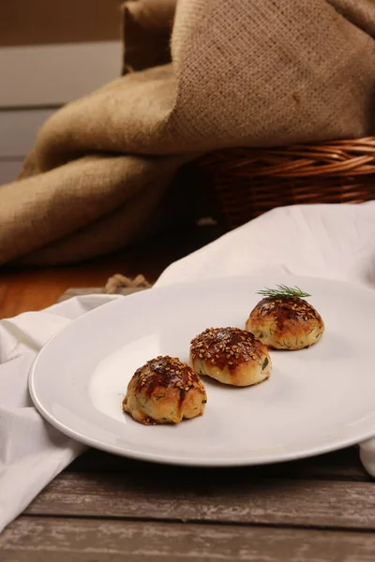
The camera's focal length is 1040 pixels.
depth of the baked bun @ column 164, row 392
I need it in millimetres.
~709 mm

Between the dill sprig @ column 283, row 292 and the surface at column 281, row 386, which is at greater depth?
The dill sprig @ column 283, row 292

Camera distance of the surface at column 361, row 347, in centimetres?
~81 cm

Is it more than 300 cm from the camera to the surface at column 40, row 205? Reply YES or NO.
NO

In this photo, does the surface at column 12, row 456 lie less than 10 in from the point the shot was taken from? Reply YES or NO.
NO

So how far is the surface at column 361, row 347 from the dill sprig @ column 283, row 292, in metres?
~0.11 m

